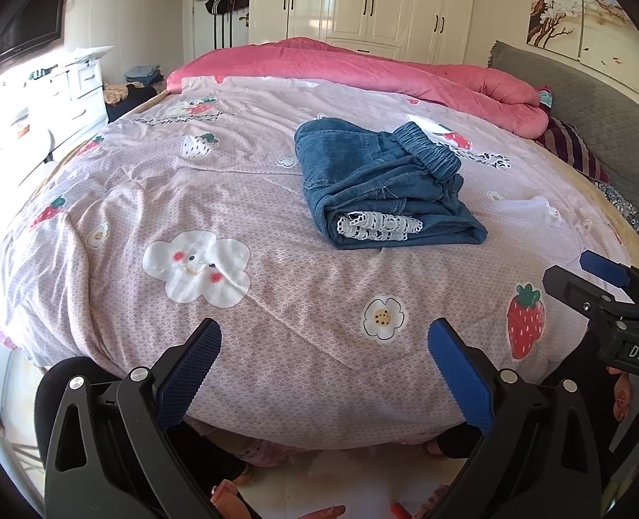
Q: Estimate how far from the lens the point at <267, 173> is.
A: Looks like 29.5 centimetres.
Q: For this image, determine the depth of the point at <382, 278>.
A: About 19.6 centimetres from the camera.
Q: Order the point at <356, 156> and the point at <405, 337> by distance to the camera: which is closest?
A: The point at <405, 337>, by the look of it.
